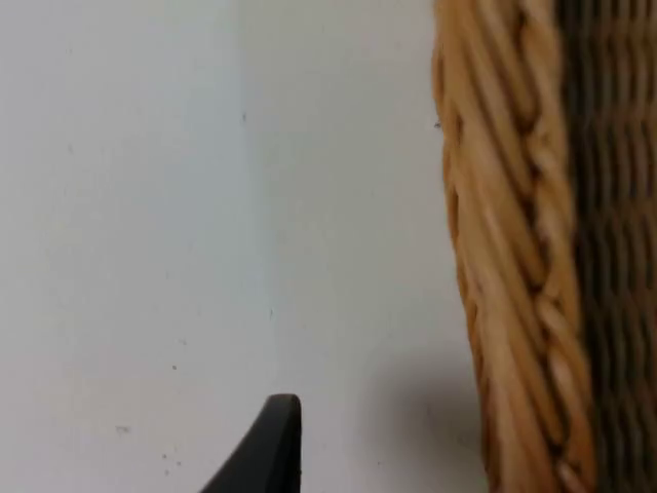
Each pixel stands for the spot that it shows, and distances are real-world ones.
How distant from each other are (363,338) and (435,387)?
0.079ft

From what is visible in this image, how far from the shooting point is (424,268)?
6.68 inches

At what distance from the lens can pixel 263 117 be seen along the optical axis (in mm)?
160

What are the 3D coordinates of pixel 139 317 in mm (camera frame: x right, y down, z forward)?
(-46, 14, 151)

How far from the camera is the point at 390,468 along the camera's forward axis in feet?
0.543

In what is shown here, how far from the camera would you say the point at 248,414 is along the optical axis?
0.157m

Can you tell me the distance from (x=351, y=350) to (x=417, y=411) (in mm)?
24

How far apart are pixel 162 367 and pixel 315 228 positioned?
0.051 m

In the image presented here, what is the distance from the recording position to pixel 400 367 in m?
0.167

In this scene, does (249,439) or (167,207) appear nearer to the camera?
(249,439)

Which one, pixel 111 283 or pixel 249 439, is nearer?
pixel 249 439

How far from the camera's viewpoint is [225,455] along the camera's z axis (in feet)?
0.509

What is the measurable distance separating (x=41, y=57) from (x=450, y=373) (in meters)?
0.128

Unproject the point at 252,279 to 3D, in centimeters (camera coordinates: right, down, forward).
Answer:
(-2.0, 0.6, 15.8)

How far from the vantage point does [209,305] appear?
155mm

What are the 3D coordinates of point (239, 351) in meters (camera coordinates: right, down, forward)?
(-0.023, 0.023, 0.157)

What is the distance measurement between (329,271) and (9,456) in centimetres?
8.5

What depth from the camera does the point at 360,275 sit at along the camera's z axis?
0.542 ft

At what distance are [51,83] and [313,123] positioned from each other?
2.45 inches

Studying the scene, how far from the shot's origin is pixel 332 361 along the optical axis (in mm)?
163
